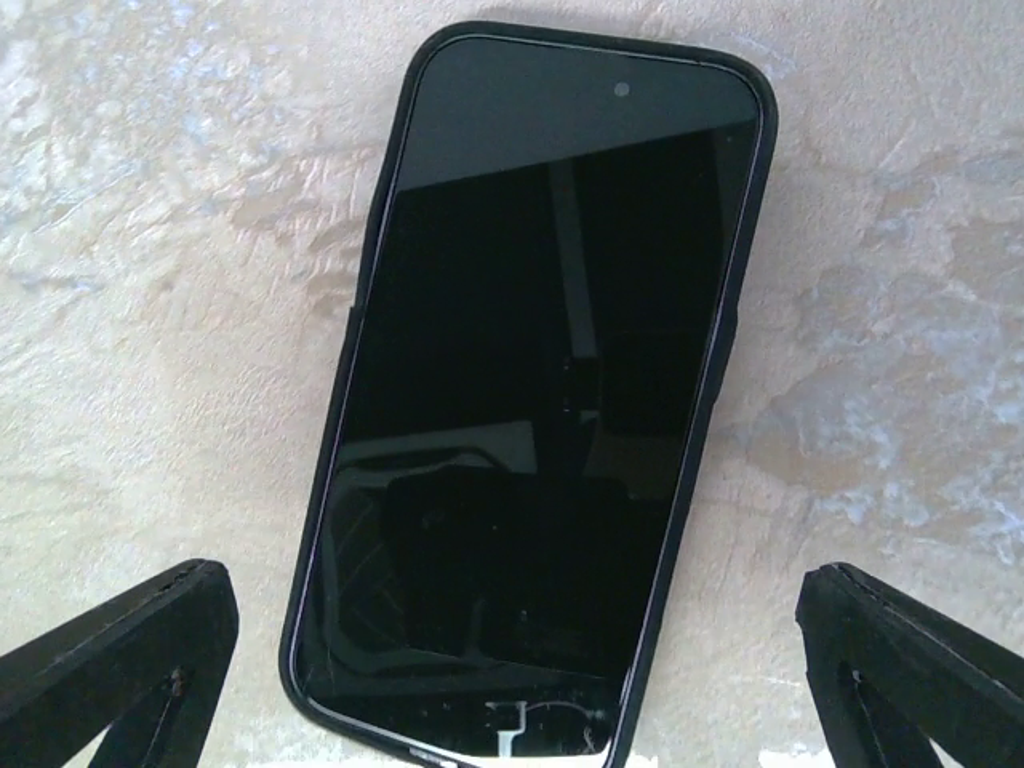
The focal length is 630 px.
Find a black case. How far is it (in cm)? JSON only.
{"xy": [544, 386], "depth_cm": 12.4}
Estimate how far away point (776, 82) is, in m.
0.128
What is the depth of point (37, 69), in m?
0.160
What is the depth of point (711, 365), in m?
0.119
